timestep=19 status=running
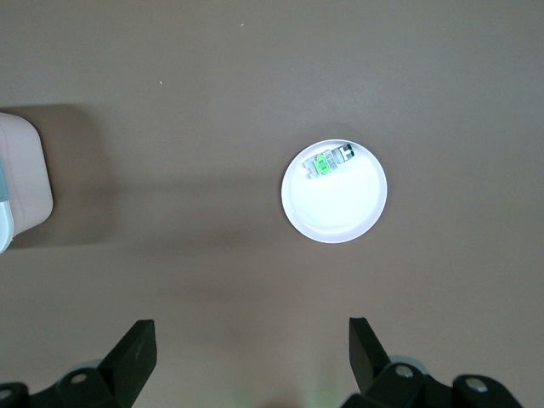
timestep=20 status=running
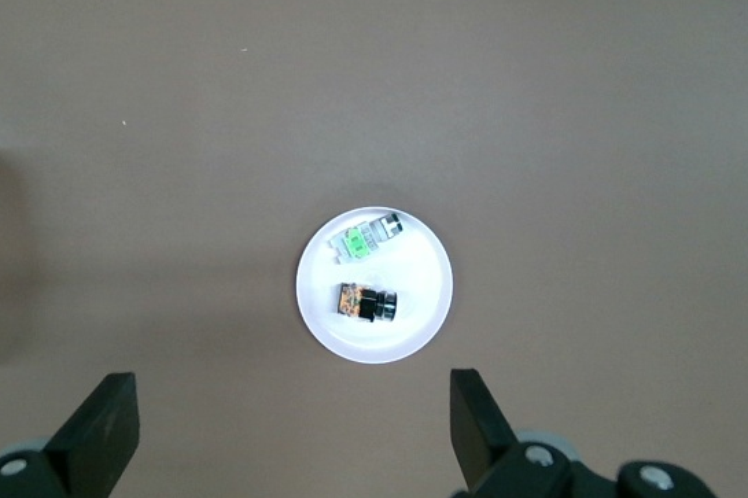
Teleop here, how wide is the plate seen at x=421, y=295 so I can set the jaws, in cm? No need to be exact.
19 centimeters.
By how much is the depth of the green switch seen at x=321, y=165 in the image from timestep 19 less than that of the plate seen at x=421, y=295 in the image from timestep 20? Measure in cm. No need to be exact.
8 centimeters.
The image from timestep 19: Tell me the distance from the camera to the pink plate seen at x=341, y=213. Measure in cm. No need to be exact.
60 centimeters.
